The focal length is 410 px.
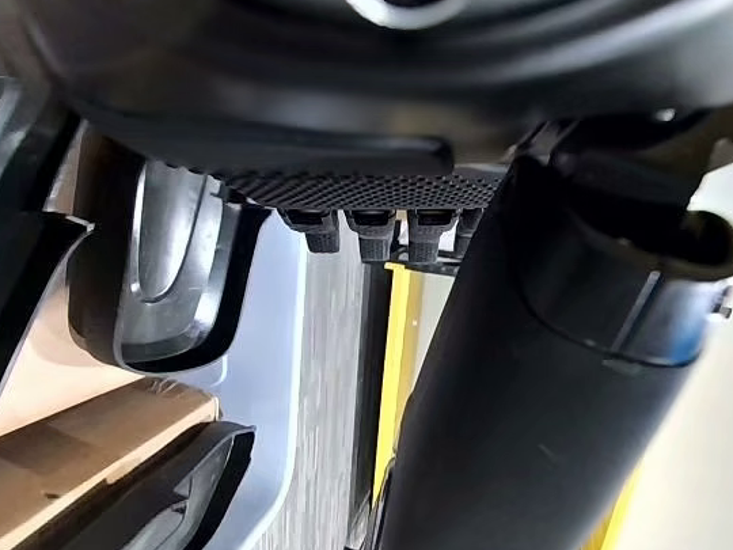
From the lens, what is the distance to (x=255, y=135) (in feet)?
0.20

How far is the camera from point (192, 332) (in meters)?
0.39

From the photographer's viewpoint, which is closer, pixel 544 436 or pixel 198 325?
pixel 544 436

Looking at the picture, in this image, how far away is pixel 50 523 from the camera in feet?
0.84

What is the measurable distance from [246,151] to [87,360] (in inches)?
13.32

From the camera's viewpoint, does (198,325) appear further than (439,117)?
Yes

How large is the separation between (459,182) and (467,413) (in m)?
0.05

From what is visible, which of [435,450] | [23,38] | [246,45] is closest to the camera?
[246,45]

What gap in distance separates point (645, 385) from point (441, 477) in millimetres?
42

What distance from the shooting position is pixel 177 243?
35.0cm

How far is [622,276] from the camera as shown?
5.3 centimetres

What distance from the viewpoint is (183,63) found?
0.05 meters

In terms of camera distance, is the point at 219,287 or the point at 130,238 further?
the point at 219,287

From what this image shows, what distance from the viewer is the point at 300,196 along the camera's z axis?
9.9 centimetres

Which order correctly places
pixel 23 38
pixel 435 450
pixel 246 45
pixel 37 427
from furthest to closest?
1. pixel 37 427
2. pixel 23 38
3. pixel 435 450
4. pixel 246 45

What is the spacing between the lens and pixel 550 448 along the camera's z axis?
69mm

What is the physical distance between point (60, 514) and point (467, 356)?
12.11 inches

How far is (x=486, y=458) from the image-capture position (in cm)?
7.4

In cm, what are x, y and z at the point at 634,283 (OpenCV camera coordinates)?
(3.6, 0.1, 5.3)

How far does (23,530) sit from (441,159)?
0.32 m

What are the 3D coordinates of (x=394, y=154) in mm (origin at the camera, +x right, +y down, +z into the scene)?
(4, -18, 62)

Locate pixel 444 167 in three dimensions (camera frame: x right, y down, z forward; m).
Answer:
(0.012, -0.017, 0.064)
